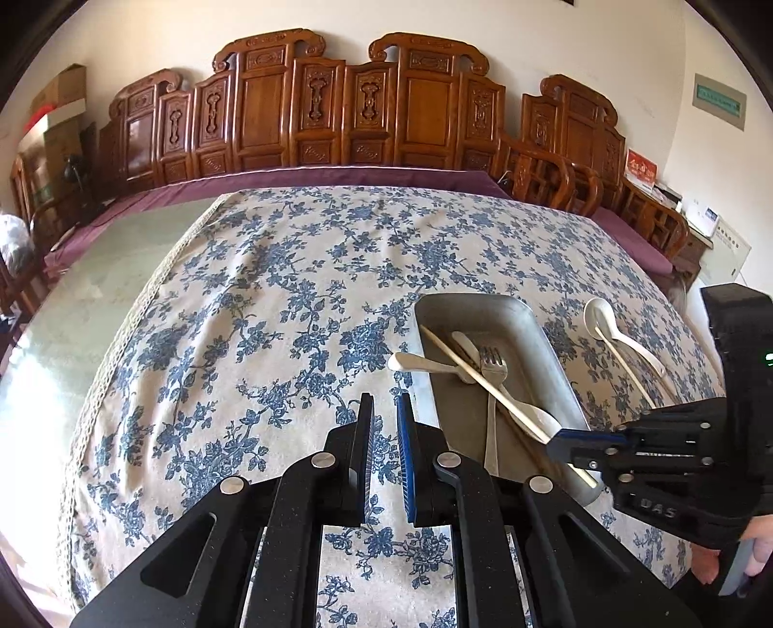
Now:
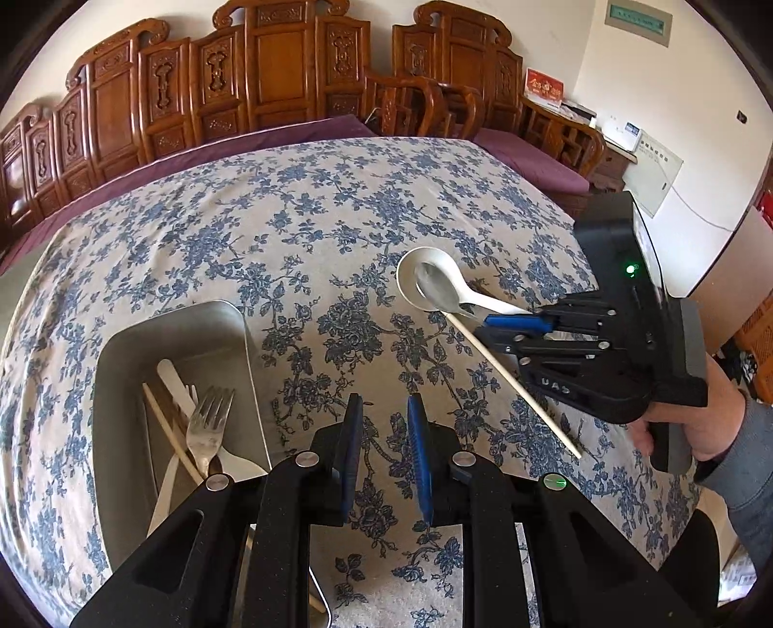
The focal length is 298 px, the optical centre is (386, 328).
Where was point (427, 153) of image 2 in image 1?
[568, 227]
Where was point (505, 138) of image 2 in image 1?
[608, 216]
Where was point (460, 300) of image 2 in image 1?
[612, 336]
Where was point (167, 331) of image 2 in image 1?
[466, 306]
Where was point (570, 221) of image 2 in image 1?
[664, 298]
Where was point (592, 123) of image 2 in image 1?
[678, 207]
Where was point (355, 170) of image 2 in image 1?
[526, 230]
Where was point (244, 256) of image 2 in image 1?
[475, 274]
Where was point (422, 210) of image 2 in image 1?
[578, 273]
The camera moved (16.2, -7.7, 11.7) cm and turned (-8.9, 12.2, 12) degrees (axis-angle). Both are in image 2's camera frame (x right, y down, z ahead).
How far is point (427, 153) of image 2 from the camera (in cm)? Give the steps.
Same point in image 1: (568, 227)
Lens distortion: too large to triangulate
Depth by eye ≈ 49.6 cm
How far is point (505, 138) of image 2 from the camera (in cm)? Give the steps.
Same point in image 1: (608, 216)
Lens distortion: too large to triangulate
Depth by eye ≈ 100.8 cm
